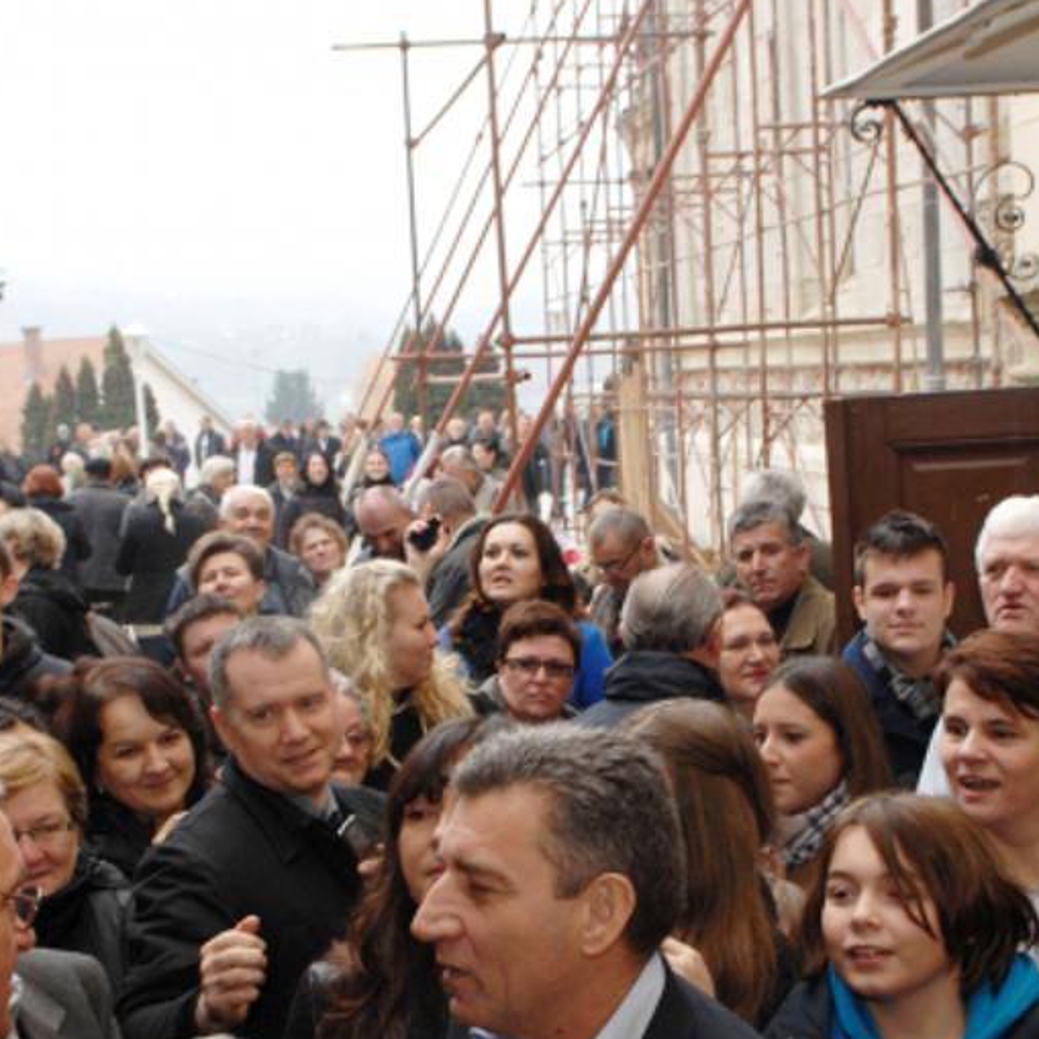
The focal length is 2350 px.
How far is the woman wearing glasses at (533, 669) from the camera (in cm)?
627.0
